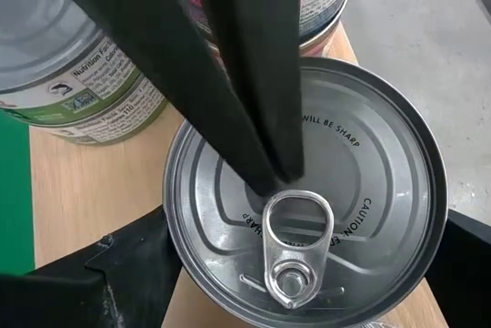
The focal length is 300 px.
lateral and vertical gripper move to the green-labelled can at pixel x=86, y=82 - 3.5 inches left and 1.8 inches up
lateral and vertical gripper move to the silver can at pixel x=368, y=182 - 0.6 inches right and 0.8 inches up
fingertip plane to the green-labelled can at pixel x=86, y=82 - 1.1 inches
